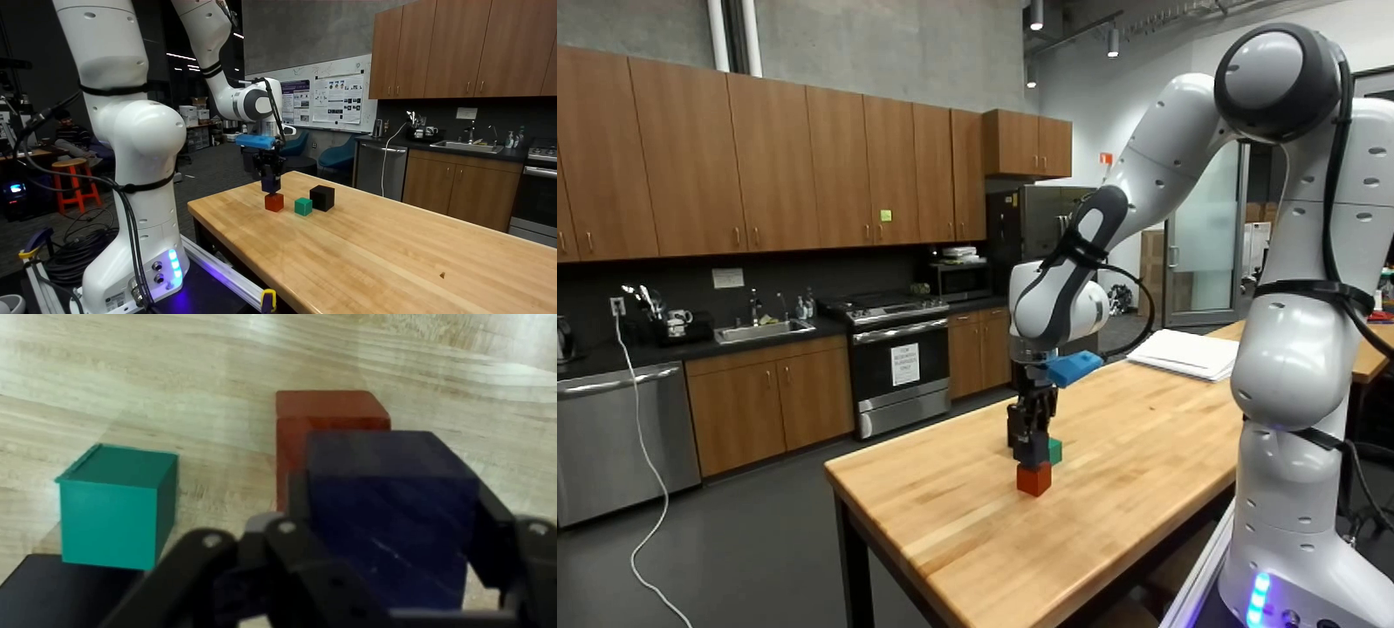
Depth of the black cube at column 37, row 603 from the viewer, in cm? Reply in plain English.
The distance from the camera to the black cube at column 37, row 603 is 24.5 centimetres.

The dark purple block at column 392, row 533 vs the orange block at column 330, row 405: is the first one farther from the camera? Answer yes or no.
No

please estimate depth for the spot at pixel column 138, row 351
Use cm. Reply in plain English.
From where the picture was taken, the spot at pixel column 138, row 351 is about 24.1 centimetres away.

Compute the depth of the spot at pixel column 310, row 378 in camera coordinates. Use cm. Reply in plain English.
The estimated depth of the spot at pixel column 310, row 378 from the camera is 24.4 centimetres.

